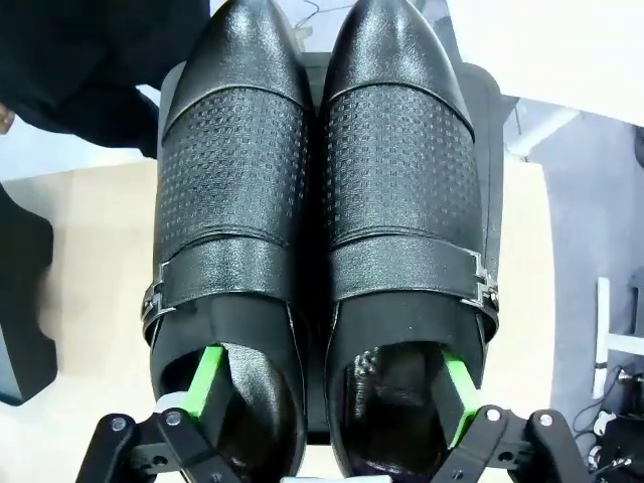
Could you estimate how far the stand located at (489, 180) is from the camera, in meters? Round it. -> 0.20
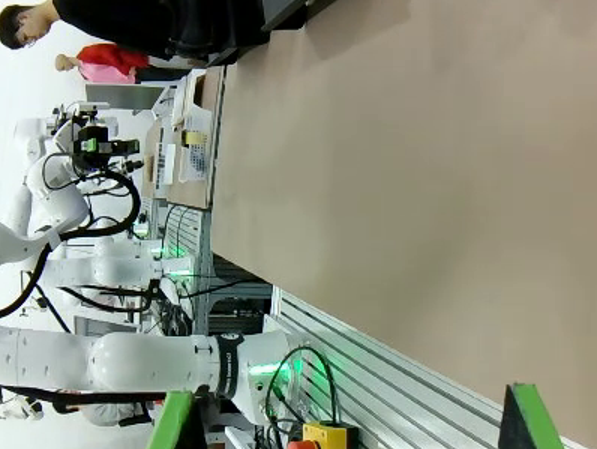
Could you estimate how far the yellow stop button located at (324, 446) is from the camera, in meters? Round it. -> 0.77
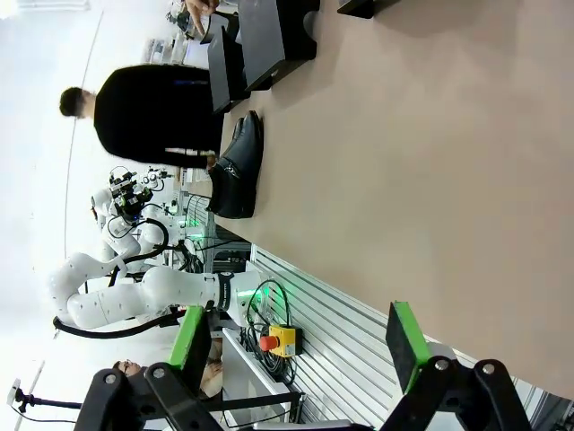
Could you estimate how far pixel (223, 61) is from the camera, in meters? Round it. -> 0.86
